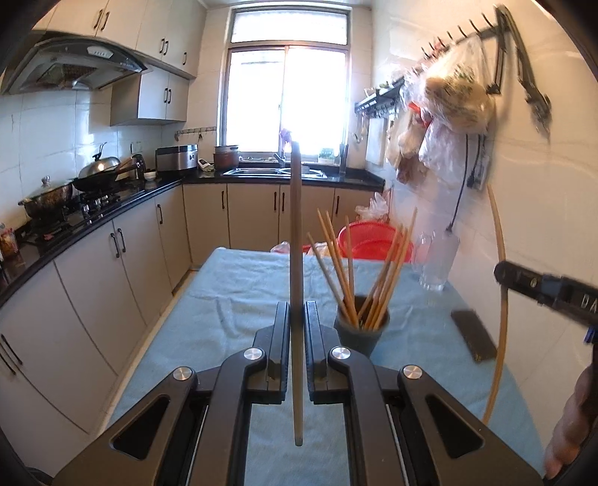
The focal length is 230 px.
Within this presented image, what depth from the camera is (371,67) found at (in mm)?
1486

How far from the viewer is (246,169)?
1.806m

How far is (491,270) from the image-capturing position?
0.495 meters

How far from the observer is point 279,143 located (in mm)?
1863

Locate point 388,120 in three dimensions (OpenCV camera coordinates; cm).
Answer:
(60.1, -85.0, 126.2)

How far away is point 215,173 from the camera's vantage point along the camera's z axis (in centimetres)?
162.3

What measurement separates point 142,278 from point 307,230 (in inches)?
43.98

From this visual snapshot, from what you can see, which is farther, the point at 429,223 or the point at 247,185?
the point at 247,185

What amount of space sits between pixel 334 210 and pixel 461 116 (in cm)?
111.3

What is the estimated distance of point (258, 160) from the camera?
75.95 inches

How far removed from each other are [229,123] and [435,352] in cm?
221.4

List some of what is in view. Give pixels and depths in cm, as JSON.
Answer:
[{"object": "pale wooden chopstick", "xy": [295, 224], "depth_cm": 11.0}, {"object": "blue-clothed table", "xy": [232, 299], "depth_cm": 46.4}, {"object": "dark cup", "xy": [361, 337], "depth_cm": 29.3}]

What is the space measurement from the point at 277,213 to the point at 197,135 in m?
1.139

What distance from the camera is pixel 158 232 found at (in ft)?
4.037

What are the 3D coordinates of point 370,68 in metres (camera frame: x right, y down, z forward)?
(0.646, -1.594, 1.495)

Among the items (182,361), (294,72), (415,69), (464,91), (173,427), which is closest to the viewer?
(173,427)

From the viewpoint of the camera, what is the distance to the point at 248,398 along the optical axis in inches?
2.63
